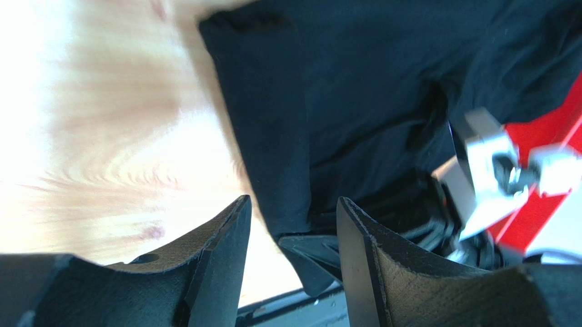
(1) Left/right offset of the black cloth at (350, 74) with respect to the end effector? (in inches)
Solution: right by 1.7 in
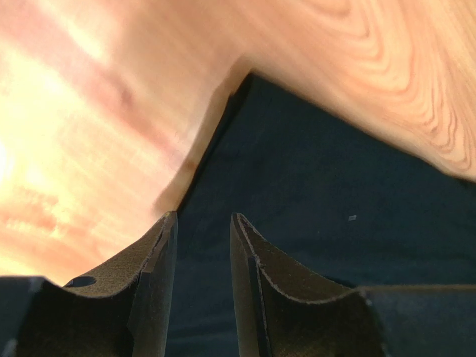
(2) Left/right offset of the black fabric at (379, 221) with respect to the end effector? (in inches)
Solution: right by 5.5 in
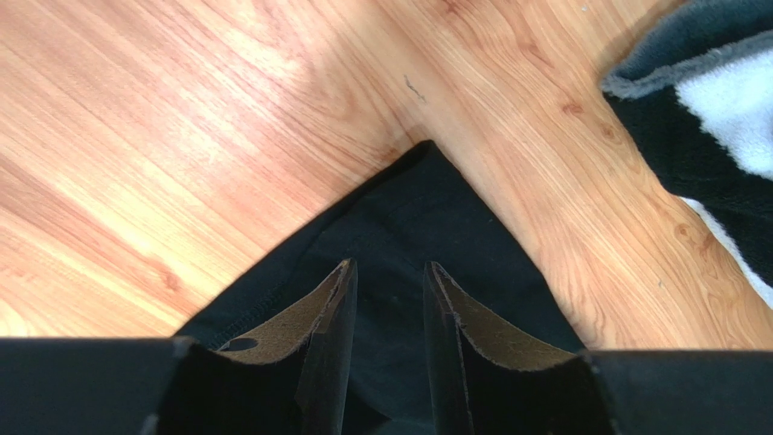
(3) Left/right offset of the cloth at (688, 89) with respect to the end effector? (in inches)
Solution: right by 4.0 in
